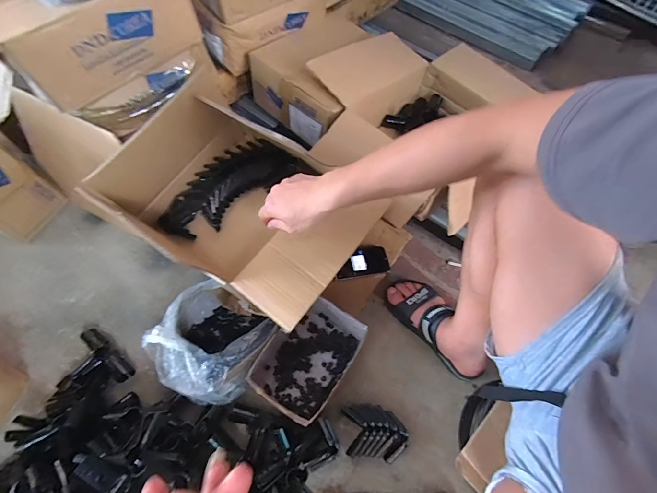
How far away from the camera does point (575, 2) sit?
146.2 cm

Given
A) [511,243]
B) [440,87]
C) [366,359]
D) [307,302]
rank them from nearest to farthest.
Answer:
[511,243]
[307,302]
[366,359]
[440,87]

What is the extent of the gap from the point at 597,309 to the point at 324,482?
0.52 meters

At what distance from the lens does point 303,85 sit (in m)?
0.78

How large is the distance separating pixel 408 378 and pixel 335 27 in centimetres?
97.2

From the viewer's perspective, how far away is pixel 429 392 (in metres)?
0.69

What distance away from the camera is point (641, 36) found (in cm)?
137.5

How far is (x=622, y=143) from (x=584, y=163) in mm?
27

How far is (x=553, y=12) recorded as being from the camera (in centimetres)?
142.0

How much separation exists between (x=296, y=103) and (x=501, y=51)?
95.9 cm

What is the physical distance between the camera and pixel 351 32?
1.00m

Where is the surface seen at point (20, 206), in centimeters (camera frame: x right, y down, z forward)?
(-69.7, -9.0, 75.9)

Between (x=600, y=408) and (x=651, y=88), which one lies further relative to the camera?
(x=600, y=408)

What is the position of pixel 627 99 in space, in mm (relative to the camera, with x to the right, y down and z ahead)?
(231, -114, 259)

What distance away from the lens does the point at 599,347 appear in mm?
429

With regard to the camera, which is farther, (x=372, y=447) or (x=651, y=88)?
(x=372, y=447)

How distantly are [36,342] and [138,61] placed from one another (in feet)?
2.00

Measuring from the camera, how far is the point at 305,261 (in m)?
0.59

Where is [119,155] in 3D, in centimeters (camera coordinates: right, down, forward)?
(-38.0, -16.6, 60.9)

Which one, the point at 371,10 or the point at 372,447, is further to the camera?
the point at 371,10

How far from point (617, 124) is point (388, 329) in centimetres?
56.5

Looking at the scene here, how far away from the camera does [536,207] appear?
0.44 m

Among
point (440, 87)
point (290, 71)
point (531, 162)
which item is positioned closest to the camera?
point (531, 162)
